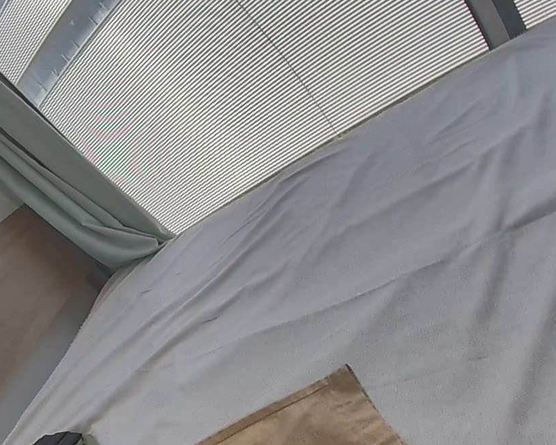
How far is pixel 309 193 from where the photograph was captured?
85.9cm

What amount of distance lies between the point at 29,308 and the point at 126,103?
78.6 cm

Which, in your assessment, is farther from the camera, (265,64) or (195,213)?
(195,213)

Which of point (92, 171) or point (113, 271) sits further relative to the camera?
point (113, 271)

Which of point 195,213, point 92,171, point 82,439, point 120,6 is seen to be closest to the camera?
point 82,439

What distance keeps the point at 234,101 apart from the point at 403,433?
105.5 centimetres

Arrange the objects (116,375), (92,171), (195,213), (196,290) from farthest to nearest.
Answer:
(195,213), (92,171), (196,290), (116,375)

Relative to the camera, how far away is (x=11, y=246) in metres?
1.014

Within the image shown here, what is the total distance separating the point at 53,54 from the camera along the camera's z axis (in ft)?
3.372

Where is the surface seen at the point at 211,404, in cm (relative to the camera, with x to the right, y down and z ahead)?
(-7.7, 24.0, 42.5)

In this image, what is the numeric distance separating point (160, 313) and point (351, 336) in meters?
0.494

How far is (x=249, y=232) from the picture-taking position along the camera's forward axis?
870 mm

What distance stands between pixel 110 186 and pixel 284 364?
100.8 centimetres

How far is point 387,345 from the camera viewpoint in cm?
37.8

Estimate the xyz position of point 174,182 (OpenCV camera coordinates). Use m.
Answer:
(-0.358, -0.151, 1.242)

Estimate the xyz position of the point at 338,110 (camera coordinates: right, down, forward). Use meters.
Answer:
(0.200, -0.349, 1.166)

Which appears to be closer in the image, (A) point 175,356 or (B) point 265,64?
(A) point 175,356

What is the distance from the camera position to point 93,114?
3.659ft

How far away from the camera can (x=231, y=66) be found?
1.101m

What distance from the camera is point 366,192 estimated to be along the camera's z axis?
704 mm

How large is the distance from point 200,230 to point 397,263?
0.765m

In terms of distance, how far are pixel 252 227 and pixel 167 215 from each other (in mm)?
541

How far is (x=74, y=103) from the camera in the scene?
1.092 m
